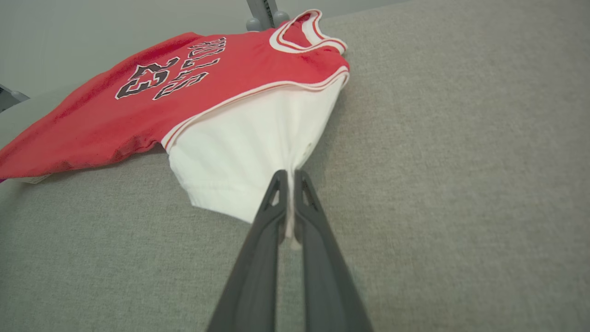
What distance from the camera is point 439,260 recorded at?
13.4 cm

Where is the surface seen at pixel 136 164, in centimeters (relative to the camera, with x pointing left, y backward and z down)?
(16.0, -22.6, 0.2)

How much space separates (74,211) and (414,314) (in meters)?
0.307

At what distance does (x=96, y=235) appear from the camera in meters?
0.197

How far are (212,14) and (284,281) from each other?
2.027ft

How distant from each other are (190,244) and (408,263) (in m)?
0.154

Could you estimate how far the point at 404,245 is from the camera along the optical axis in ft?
0.462

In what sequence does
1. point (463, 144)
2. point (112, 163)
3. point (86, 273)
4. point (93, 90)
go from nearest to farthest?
point (463, 144) < point (86, 273) < point (112, 163) < point (93, 90)

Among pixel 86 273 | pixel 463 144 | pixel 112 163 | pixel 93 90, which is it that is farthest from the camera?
pixel 93 90

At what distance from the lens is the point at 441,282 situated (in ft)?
0.422

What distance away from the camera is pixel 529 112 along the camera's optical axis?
0.535ft

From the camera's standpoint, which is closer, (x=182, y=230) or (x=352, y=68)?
(x=182, y=230)

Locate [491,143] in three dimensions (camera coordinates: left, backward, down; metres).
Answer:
(-0.143, -0.158, -0.014)

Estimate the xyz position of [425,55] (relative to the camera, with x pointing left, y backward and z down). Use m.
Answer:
(-0.126, -0.212, -0.103)

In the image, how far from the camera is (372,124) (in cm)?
18.6

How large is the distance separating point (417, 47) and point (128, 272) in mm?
328

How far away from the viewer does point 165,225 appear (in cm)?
18.5

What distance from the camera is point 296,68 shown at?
214 millimetres

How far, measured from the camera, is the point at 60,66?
676mm

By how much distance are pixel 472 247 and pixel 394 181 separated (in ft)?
0.196

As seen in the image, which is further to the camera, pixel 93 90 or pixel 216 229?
pixel 93 90

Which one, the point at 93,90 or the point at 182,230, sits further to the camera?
the point at 93,90

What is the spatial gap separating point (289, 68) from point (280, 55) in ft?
0.113
